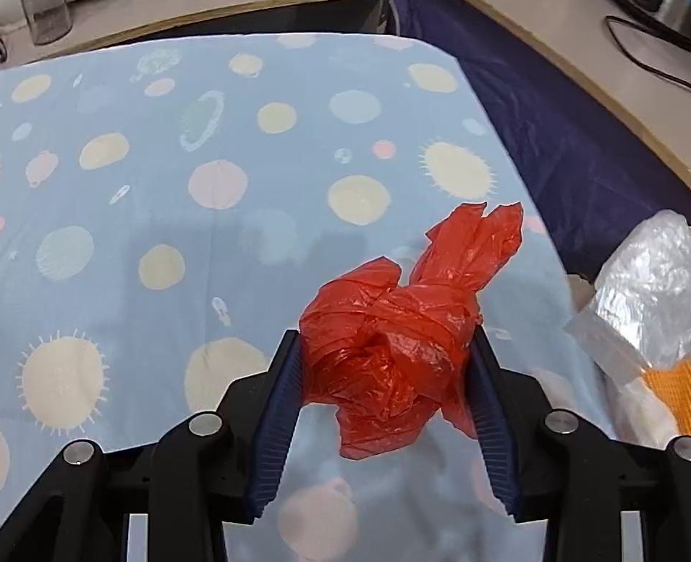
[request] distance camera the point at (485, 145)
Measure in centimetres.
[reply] 38.1
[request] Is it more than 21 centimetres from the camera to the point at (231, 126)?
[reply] Yes
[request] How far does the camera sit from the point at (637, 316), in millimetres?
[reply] 116
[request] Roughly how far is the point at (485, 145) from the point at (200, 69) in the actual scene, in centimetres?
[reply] 28.8
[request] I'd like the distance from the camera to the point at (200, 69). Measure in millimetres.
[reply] 389
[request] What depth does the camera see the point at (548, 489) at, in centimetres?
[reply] 6.5
